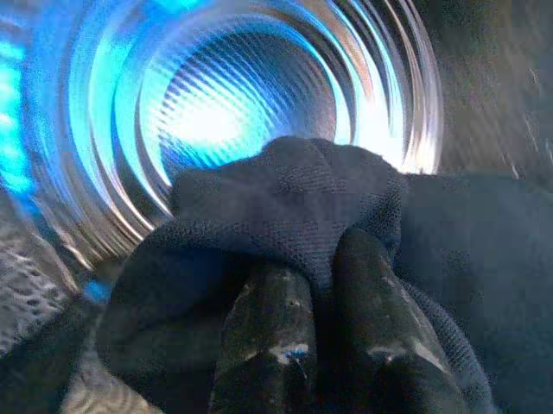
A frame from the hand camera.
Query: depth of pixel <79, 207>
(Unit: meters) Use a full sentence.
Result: The estimated depth of pixel <79, 207> from the camera is 0.424 m.
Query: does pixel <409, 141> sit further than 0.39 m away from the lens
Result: yes
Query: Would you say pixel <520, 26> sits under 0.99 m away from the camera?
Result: yes
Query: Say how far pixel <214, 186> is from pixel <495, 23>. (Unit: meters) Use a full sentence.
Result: The direct distance between pixel <214, 186> and pixel <495, 23> works out to 0.562 m.
